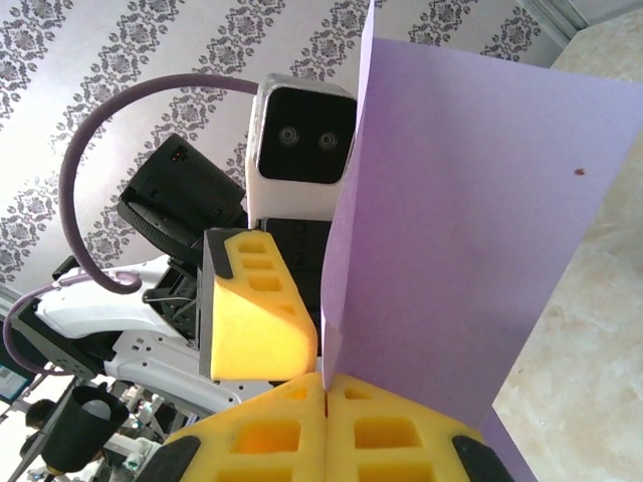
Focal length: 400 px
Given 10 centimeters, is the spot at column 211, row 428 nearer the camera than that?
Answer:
yes
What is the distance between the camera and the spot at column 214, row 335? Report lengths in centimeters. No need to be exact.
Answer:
12 centimeters
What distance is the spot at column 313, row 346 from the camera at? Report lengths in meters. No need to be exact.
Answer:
0.11 meters
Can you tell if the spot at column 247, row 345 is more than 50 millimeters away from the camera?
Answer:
yes
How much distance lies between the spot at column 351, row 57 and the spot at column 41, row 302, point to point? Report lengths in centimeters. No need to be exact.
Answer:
61 centimeters
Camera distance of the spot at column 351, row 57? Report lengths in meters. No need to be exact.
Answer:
0.71 meters
